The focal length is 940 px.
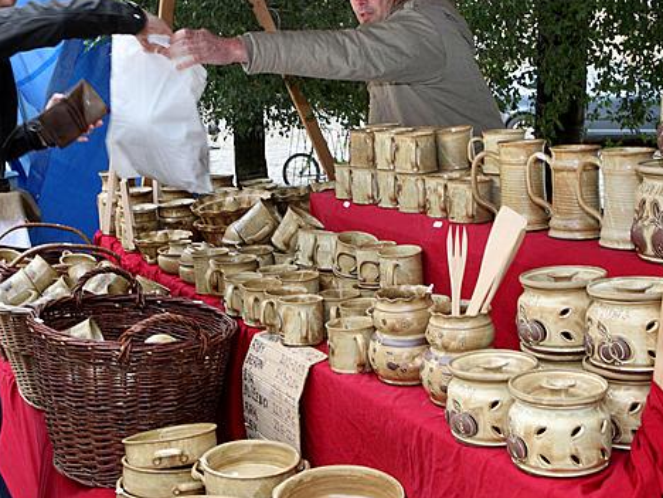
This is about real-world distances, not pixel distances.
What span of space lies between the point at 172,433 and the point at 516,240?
0.94 m

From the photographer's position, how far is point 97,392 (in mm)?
2270

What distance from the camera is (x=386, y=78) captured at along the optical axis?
10.5 feet

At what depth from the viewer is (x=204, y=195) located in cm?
376

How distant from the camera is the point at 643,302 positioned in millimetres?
1586

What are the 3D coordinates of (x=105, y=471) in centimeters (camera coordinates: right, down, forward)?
(-55, 54, 233)

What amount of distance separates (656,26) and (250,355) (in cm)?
362

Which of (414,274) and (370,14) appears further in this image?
(370,14)

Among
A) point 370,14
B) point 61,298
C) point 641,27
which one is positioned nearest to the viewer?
point 61,298

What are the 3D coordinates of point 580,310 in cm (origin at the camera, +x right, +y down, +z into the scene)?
(45, 11, 170)

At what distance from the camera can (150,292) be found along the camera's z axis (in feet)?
9.26

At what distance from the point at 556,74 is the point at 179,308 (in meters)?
3.44

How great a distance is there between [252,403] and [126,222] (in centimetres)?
139

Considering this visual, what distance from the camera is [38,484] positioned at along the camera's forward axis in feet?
8.93

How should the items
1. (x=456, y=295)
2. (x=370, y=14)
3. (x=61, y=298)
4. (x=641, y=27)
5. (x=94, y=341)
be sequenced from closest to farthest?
(x=456, y=295)
(x=94, y=341)
(x=61, y=298)
(x=370, y=14)
(x=641, y=27)

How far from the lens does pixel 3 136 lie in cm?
243

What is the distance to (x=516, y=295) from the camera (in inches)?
82.9

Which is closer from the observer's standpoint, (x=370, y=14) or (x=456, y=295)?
(x=456, y=295)

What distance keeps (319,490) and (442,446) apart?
310mm

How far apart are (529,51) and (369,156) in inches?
122

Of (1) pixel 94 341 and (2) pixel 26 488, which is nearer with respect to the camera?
(1) pixel 94 341

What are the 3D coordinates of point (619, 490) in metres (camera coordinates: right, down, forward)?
(0.45, 0.37, 1.46)

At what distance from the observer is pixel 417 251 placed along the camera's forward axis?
236 cm
